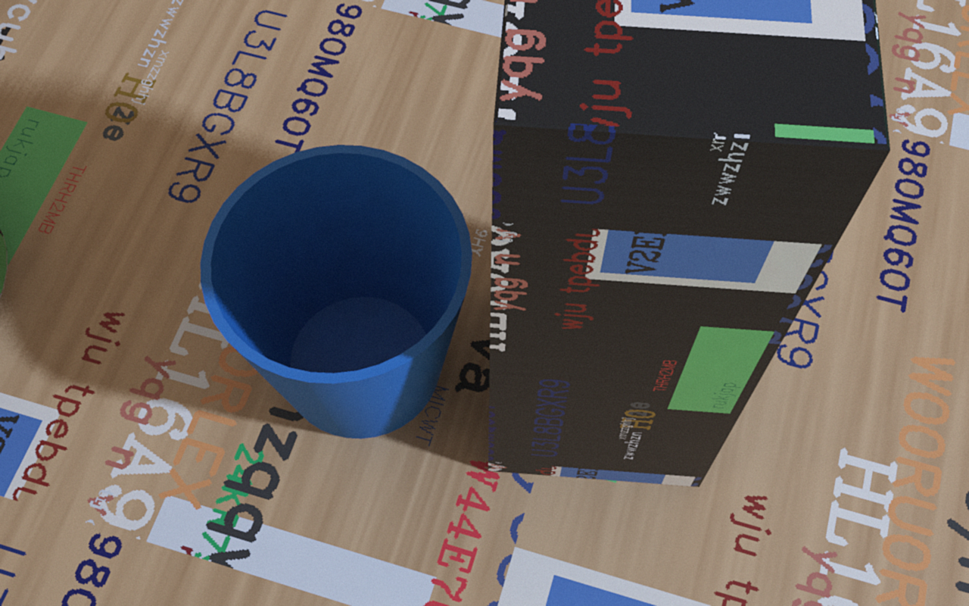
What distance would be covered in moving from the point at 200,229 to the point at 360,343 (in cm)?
7.8

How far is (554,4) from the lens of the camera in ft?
0.692

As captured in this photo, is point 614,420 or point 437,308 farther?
point 437,308

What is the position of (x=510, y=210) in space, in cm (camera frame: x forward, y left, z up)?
(22.6, -0.5, 1.8)

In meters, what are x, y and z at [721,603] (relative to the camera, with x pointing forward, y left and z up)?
(0.356, -0.074, -0.094)

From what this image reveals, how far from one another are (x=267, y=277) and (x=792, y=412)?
181 millimetres

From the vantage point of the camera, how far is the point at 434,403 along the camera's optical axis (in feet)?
1.265

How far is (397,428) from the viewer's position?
0.380 meters

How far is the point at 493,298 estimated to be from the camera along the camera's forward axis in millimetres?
260

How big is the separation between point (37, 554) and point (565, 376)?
186 mm

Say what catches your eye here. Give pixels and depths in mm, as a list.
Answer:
- box (664, 217): 223 mm

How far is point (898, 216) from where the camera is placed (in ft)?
1.374

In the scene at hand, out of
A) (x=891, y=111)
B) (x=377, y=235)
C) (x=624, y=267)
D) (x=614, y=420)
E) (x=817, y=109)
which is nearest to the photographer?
(x=817, y=109)

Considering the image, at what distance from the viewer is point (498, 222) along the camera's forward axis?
0.230 meters

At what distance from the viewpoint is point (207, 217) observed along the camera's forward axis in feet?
1.371

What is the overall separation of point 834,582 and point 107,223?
0.281 metres

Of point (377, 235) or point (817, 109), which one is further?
point (377, 235)

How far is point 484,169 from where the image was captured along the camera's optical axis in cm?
42.8
